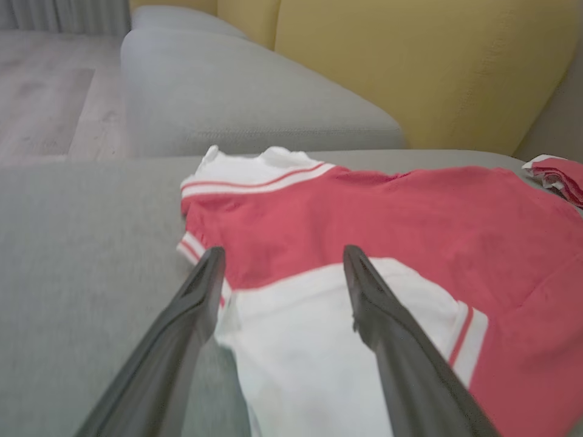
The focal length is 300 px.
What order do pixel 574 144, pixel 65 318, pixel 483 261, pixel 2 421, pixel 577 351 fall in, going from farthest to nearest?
pixel 574 144, pixel 483 261, pixel 577 351, pixel 65 318, pixel 2 421

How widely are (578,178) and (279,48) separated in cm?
131.2

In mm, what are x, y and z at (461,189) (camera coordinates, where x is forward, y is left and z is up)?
(329, -186, 32)

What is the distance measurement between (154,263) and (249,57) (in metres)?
0.854

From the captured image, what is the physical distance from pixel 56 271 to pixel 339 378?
0.546ft

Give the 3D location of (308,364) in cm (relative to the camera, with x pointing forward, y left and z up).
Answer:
(13.7, -0.8, -6.9)

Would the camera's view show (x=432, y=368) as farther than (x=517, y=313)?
No

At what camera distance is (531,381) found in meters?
0.151

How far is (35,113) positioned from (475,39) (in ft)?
5.032

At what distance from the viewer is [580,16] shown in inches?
24.40

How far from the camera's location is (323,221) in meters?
0.235

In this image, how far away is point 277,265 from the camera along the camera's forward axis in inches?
7.46

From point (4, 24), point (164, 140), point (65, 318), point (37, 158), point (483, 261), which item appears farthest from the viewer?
point (4, 24)

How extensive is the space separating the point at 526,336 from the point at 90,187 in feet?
1.080

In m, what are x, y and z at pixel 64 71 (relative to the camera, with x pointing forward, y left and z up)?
(1.665, 1.315, 0.854)

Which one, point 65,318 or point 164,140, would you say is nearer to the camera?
point 65,318

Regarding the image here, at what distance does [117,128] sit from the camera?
3.860 feet

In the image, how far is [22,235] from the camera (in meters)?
0.182

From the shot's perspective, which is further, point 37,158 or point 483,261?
point 37,158

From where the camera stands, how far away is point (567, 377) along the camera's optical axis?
157mm

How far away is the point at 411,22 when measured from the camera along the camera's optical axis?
0.734 m

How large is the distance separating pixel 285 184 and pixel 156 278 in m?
0.137

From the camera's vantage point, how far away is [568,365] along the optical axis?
0.537ft
